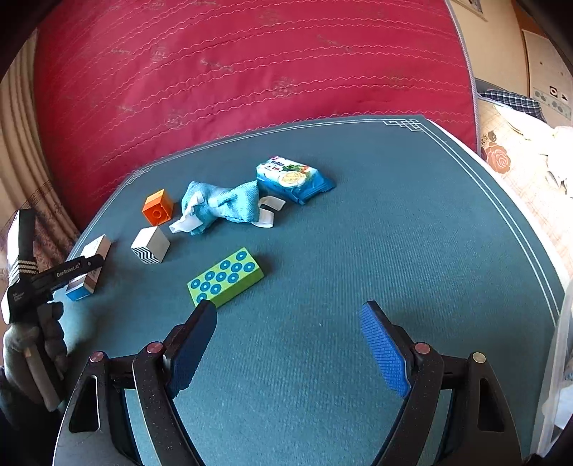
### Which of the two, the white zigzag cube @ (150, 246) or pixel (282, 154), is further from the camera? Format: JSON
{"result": "pixel (282, 154)"}

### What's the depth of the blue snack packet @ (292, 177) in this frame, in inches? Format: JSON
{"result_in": 9.0}

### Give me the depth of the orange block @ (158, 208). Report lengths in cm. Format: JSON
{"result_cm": 25.8}

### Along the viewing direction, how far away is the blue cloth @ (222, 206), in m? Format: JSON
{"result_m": 0.215}

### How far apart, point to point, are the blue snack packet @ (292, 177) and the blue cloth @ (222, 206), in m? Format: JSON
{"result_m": 0.080}

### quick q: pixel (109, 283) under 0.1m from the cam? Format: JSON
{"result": false}

